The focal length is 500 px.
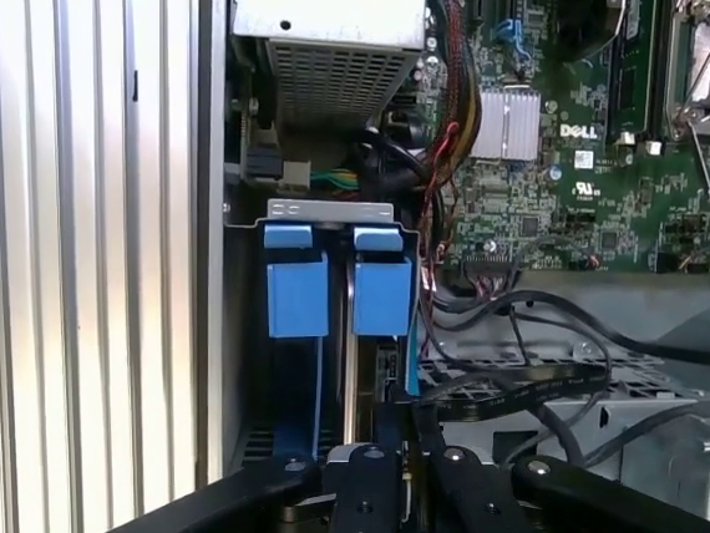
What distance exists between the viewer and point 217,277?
6.20 inches

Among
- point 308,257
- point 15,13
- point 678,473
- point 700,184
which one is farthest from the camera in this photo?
point 700,184

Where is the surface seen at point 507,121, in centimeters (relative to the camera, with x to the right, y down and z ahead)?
(9.5, -9.1, 30.8)

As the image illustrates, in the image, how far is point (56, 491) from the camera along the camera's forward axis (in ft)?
1.044

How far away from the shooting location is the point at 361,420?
0.185m

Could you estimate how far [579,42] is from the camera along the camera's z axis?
270 mm

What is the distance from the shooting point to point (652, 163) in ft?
1.083

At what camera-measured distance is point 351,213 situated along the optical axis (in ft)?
0.566

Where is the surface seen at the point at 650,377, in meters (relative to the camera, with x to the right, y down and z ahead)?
(0.177, 0.067, 0.289)

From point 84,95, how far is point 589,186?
1.074ft

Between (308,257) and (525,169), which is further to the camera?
(525,169)

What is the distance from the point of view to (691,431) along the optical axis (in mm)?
209

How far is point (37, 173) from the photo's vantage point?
30.2 cm

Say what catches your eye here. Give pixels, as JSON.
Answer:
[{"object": "black disk wire", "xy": [513, 371]}]

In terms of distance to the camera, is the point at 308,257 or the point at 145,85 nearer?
the point at 308,257

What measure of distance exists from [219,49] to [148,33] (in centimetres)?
19.4

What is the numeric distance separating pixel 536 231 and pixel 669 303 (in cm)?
12.4

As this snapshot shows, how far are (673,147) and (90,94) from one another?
1.251ft
